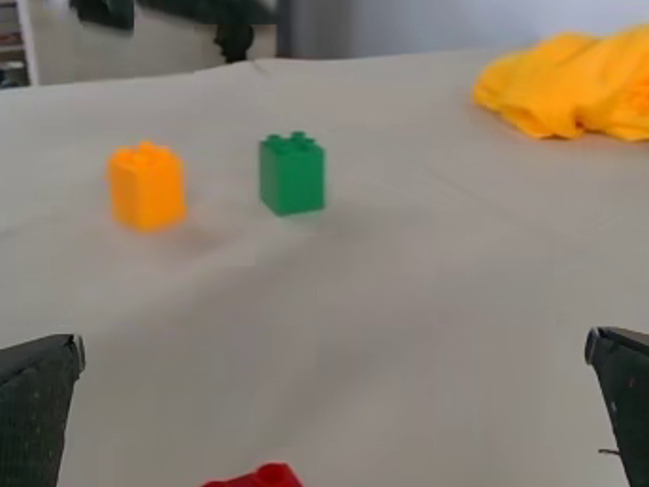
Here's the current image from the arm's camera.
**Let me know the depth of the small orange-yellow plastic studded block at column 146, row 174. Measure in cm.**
It's 41.8 cm away.

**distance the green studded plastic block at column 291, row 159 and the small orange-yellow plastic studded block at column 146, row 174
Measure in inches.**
Straight line: 3.4 in.

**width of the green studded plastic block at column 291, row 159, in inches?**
Probably around 1.6 in.

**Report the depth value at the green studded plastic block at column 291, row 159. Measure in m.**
0.443 m from the camera.

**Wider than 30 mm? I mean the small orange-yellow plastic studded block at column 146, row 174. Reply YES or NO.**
YES

